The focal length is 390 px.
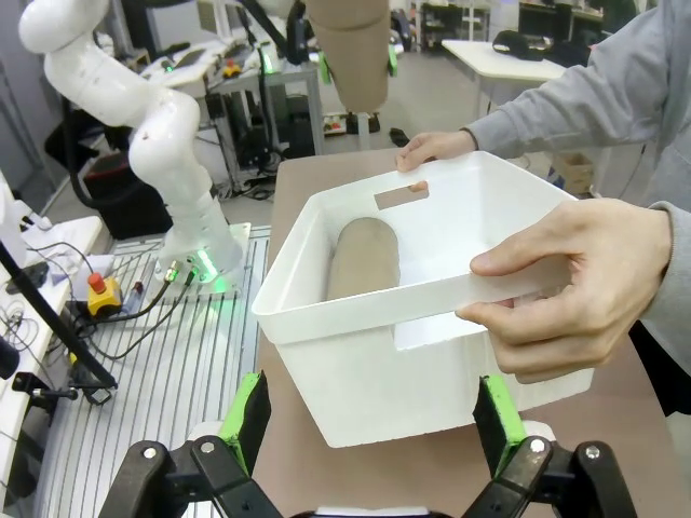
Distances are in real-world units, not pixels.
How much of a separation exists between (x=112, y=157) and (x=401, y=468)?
2446 mm

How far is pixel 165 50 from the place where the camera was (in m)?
2.75

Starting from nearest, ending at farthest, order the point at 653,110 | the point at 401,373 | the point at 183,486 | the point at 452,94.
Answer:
1. the point at 183,486
2. the point at 401,373
3. the point at 653,110
4. the point at 452,94

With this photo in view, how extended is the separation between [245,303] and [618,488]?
813mm

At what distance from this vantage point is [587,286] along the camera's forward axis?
0.16 meters

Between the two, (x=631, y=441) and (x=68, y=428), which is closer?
(x=631, y=441)

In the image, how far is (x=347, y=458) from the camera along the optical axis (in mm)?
451

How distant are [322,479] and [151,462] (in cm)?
41.3

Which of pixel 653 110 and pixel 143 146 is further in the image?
pixel 143 146

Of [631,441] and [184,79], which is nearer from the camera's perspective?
[631,441]

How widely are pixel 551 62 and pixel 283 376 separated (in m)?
1.96

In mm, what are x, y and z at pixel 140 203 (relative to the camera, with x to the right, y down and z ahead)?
(-1205, -389, 2084)

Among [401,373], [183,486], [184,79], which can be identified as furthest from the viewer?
[184,79]

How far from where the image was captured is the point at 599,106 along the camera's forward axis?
439mm

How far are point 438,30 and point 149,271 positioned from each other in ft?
14.93

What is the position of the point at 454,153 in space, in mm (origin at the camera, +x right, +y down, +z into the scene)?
(151, -160, 514)

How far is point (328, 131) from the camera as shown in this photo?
2848 millimetres

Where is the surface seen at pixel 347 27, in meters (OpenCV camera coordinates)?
(0.002, -0.239, 0.337)

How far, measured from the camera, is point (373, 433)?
0.961 ft

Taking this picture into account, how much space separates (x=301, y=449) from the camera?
1.521ft

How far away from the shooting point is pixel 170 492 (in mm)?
82

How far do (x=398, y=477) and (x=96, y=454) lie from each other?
573mm

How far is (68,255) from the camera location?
85.4cm
